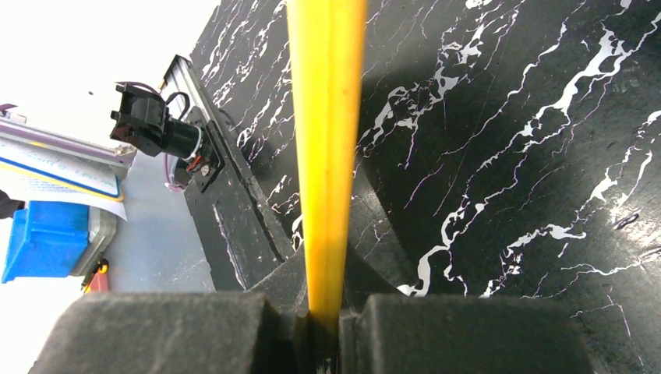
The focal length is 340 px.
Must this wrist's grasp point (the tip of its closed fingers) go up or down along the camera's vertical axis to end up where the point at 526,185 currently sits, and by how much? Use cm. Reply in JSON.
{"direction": "up", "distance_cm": 2.1}

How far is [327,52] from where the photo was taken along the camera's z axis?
0.147 feet

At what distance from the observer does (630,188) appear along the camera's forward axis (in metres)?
0.21

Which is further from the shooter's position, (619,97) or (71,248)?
(71,248)

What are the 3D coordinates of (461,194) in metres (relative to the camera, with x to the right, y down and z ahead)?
(0.109, 0.003, 0.282)

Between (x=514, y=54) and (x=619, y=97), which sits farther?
(x=514, y=54)

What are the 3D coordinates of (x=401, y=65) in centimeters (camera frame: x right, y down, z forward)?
(7.5, -13.3, 35.6)

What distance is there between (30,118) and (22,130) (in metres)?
0.03

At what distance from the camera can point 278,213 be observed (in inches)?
16.88

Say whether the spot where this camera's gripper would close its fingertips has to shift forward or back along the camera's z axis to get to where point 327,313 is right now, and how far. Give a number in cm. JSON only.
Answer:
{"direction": "back", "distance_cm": 7.0}

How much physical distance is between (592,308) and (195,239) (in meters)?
0.51

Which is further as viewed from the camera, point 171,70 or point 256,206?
point 171,70

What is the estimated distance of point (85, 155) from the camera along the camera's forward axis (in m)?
0.81

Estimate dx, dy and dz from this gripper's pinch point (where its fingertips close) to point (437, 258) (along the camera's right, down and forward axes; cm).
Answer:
(9.7, 3.9, 13.4)

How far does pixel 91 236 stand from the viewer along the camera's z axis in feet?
2.51

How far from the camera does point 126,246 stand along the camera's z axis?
0.73 meters

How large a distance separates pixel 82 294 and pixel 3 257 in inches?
7.79

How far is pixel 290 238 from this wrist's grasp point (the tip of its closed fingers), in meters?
0.26

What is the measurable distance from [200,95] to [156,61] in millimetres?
218

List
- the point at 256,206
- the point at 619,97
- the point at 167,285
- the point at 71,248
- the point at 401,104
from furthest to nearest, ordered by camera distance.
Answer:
1. the point at 71,248
2. the point at 167,285
3. the point at 256,206
4. the point at 401,104
5. the point at 619,97

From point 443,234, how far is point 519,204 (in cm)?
6.3

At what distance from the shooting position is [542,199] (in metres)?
0.24

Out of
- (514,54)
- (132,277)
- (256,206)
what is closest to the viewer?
(514,54)

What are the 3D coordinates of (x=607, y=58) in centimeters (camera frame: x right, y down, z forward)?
(19.6, -9.3, 23.7)

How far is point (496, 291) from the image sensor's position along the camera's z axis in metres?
0.25

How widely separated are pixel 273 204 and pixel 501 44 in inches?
12.03

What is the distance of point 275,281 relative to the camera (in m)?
0.09
